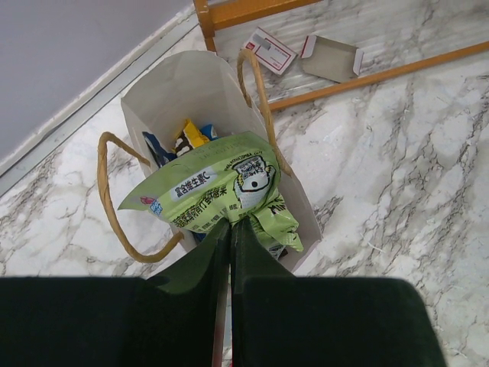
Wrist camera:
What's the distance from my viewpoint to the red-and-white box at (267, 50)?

The range from the camera to the red-and-white box at (267, 50) is 403 millimeters.

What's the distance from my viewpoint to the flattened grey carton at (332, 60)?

The range from the camera to the flattened grey carton at (332, 60) is 416 millimeters.

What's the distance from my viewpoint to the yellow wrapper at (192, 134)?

The range from the camera to the yellow wrapper at (192, 134) is 304 millimeters.

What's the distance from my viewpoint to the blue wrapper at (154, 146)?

The range from the camera to the blue wrapper at (154, 146) is 242 millimeters.

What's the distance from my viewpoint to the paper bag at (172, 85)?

The range from the camera to the paper bag at (172, 85) is 240 millimeters.

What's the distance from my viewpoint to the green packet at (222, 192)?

The range from the camera to the green packet at (222, 192) is 137 millimeters.

